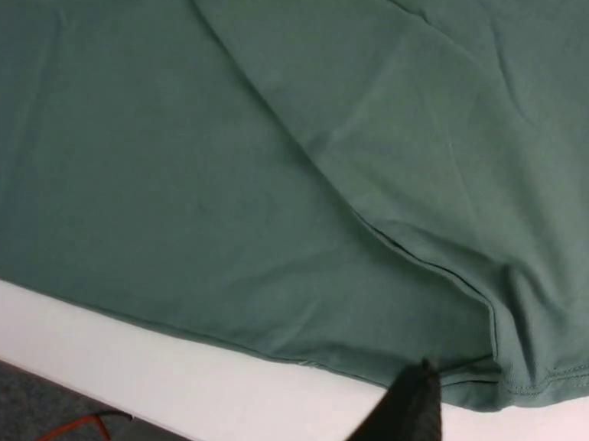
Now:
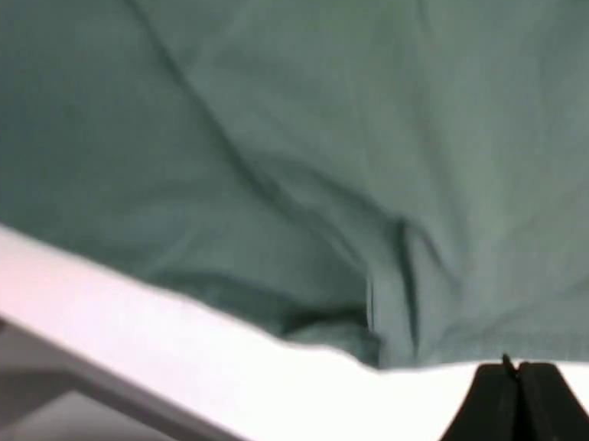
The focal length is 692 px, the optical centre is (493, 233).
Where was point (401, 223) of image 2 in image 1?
[506, 267]
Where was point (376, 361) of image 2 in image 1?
[494, 400]
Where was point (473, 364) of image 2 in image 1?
[583, 395]
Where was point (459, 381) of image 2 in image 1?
[568, 417]
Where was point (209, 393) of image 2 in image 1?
out of view
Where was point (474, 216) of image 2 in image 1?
[569, 255]
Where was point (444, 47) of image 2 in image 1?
[529, 119]
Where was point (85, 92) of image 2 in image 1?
[217, 191]
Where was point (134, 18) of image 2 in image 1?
[264, 125]
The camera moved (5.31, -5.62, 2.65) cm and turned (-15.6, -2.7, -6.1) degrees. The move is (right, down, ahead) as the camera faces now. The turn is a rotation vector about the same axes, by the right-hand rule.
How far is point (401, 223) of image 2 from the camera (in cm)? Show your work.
In image 1: (506, 267)
Lens distortion: small
Corrected for the turn = (506, 267) rotated by (15.6, 2.7, 6.1) degrees = (546, 79)
Parallax in x = 546 - 401 = 145 px
Pixels from centre = 546 - 493 = 53 px
Depth = (focal length * move right - pixels from centre * move ahead) / parallax = (692 * 5.31 - 53 * 2.65) / 145 = (3674.52 - 140.45) / 145 = 3534.07 / 145 = 24.4 cm
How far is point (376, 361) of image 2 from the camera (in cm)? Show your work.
In image 1: (494, 400)
Lens distortion: small
Corrected for the turn = (494, 400) rotated by (15.6, 2.7, 6.1) degrees = (519, 210)
Parallax in y = 210 - 361 = -151 px
Pixels from centre = 210 - 233 = -23 px
Depth = (focal length * move down - pixels from centre * move ahead) / parallax = (692 * (-5.62) - (-23) * 2.65) / (-151) = (-3889.04 - (-60.95)) / (-151) = -3828.09 / (-151) = 25.4 cm
